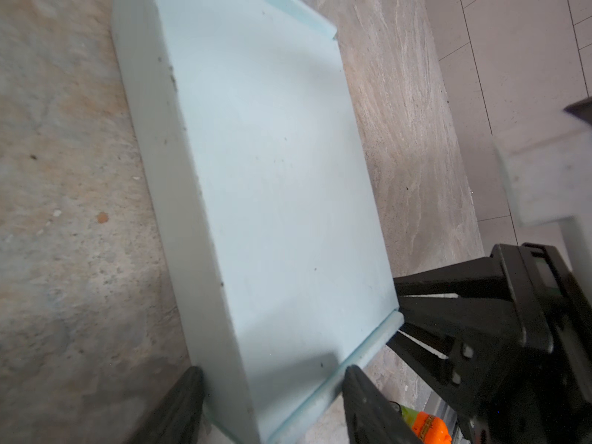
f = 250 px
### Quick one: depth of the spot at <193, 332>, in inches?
3.4

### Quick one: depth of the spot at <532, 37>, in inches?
19.8

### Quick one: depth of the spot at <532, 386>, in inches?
4.4

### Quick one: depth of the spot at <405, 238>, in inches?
10.6

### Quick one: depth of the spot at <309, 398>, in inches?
3.3

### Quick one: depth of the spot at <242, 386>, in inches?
2.8

